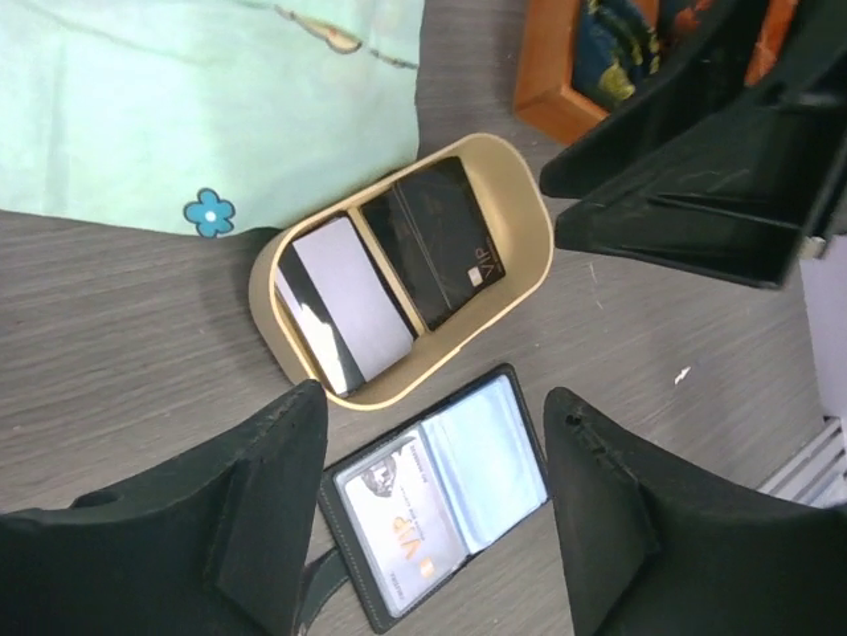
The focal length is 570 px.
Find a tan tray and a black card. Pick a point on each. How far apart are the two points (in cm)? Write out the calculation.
Tan tray: at (510, 199), depth ≈ 37.3 cm
Black card: at (424, 217), depth ≈ 34.9 cm
Gap in the image plane ≈ 5.8 cm
Depth gap = 37.3 − 34.9 = 2.4 cm
Distance = √(gap in the image plane² + depth gap²) = √(5.8² + 2.4²) = 6.3 cm
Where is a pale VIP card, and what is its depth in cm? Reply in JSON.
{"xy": [393, 496], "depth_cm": 33.3}
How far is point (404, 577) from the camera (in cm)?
33.4
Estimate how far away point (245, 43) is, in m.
0.295
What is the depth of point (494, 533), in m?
0.375
